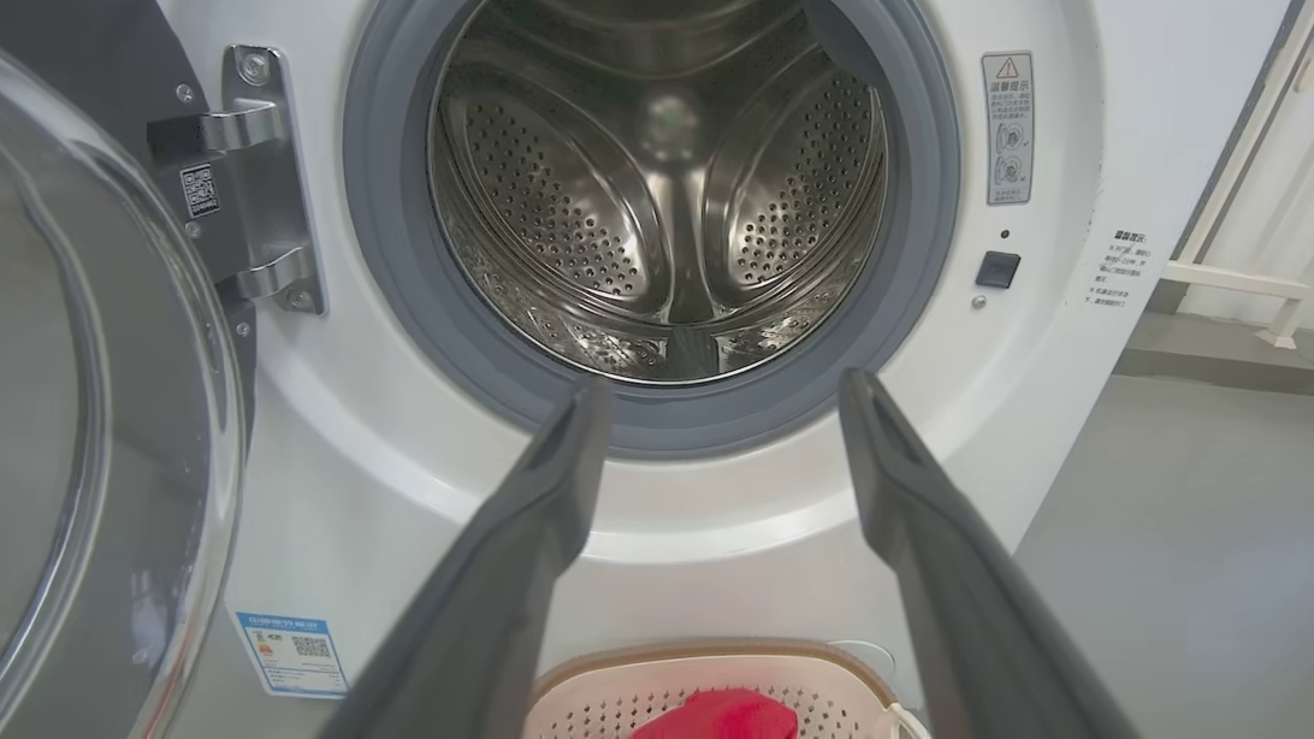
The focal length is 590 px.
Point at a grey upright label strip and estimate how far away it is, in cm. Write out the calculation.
Location: (1007, 129)
Edge pixels: (1006, 53), (1013, 205)
Size in pixels = √((1013 − 1006)² + (205 − 53)²) = 152 px
Real size ≈ 8.3 cm
Distance = focal length × real size / size in pixels = 590 × 8.3 / 152 = 32.2 cm
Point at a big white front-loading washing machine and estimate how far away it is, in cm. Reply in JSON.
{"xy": [1156, 53], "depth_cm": 28.8}
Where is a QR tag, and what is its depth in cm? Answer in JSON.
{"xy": [197, 191], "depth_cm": 24.9}
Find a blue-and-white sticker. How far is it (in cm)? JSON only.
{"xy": [291, 652], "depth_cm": 46.1}
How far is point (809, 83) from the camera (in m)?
0.620
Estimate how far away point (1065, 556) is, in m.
0.831
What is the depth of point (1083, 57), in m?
0.293
